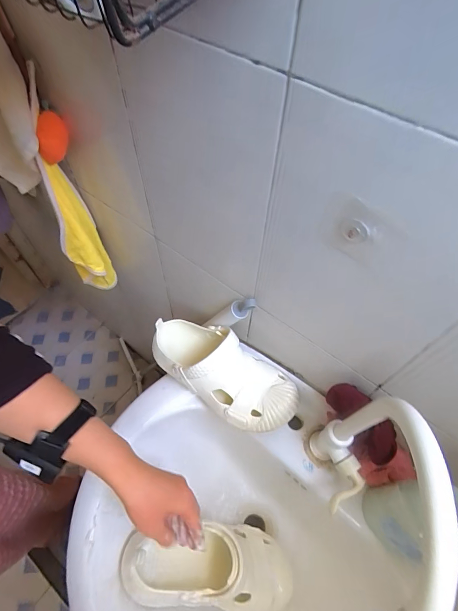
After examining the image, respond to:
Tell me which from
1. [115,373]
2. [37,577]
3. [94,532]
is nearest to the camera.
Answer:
[94,532]

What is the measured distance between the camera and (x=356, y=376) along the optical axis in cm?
44.6

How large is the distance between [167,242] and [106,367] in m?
0.915

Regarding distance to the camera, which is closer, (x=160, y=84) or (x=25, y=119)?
(x=160, y=84)

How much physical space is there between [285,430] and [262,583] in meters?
0.204

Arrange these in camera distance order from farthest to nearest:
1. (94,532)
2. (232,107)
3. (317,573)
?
(317,573) > (94,532) > (232,107)

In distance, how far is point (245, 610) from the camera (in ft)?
1.548

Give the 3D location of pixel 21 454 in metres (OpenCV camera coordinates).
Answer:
(-0.235, 0.168, 0.384)

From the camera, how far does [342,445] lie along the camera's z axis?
0.444m

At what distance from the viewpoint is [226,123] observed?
34.2 cm

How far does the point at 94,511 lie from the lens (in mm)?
475

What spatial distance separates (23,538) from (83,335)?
0.788 metres

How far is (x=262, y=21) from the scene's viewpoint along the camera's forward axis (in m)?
0.204

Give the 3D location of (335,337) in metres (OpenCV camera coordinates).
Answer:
(0.136, 0.041, 0.432)

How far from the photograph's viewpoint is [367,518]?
1.519ft

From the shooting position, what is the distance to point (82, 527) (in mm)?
460

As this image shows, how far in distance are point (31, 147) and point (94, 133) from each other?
3.82 inches

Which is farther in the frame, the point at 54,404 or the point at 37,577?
the point at 37,577

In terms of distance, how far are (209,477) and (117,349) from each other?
838 mm

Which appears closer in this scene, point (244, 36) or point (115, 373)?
point (244, 36)

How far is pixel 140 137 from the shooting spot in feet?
1.466

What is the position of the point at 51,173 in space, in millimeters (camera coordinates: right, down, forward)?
(-272, -202, 519)

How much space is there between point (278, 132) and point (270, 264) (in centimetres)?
15.8
